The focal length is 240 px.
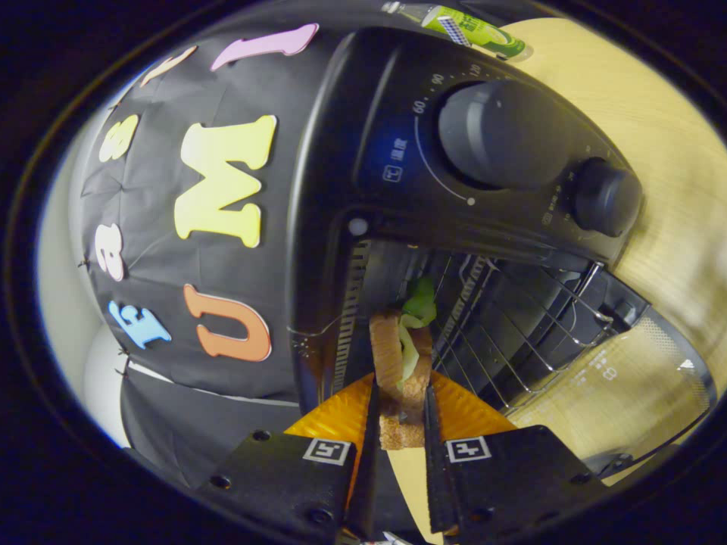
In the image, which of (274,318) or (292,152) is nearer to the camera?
(292,152)

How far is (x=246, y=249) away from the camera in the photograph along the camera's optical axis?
0.60 meters

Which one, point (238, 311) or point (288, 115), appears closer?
point (288, 115)

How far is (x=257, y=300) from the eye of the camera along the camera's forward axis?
2.171 feet

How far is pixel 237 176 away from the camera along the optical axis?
52.3 cm

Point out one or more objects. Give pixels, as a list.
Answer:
- wire rack (516,333)
- light wooden table (668,166)
- black toaster oven (395,151)

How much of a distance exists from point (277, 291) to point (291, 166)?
1.236 ft

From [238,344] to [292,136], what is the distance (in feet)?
2.40

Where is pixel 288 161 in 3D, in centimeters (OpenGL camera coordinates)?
(-19.5, 30.6, -51.7)

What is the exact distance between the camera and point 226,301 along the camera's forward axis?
2.155ft

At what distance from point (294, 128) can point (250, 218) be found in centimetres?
28.3

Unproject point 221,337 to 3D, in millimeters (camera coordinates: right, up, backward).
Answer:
(-499, -246, -705)

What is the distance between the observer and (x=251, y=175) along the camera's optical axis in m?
0.53

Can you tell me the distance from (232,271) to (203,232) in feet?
0.53

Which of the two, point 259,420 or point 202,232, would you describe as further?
point 259,420

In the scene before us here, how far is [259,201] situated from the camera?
556 millimetres

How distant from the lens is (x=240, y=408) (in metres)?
0.77

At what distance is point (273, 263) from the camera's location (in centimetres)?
62.2
